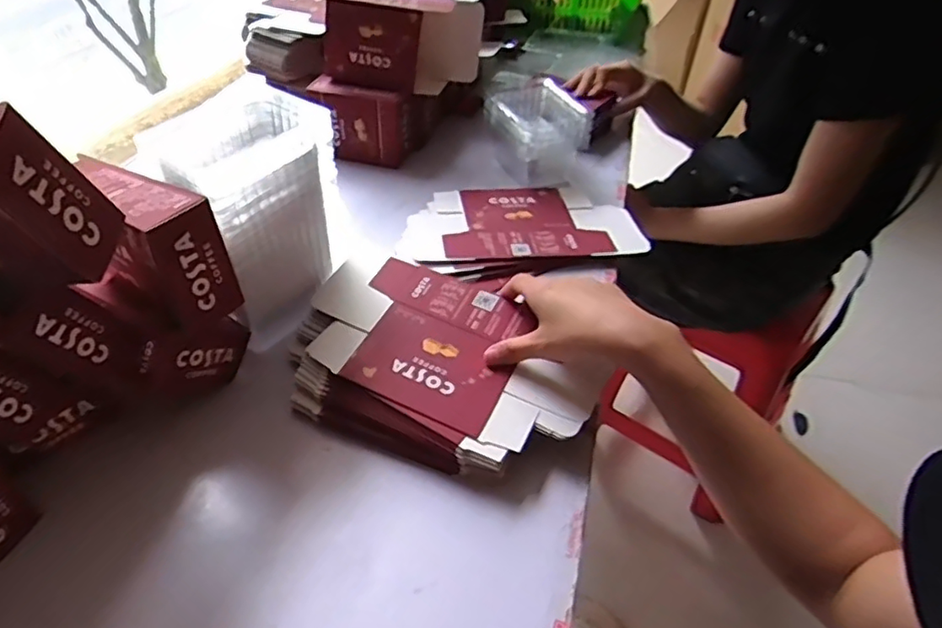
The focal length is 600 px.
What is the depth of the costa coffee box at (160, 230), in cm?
43.7
